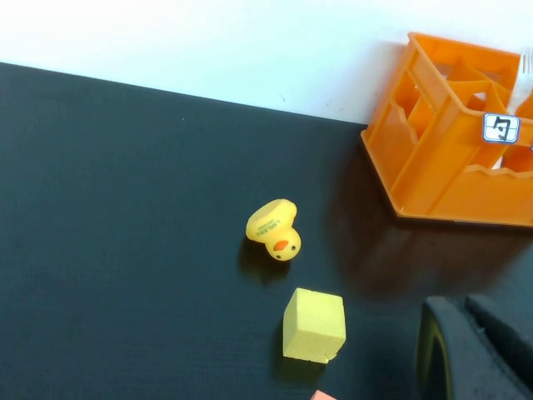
What would you say the width of the duck is, in cm? Tell me briefly. Answer: 4.9cm, roughly.
What's the z-distance of the duck from the camera, in cm? Tell me briefly. Answer: About 42.1cm from the camera.
Need the farther of the yellow cube and the fork at [522, 87] from the camera. Answer in a sentence. Answer: I'd go with the fork.
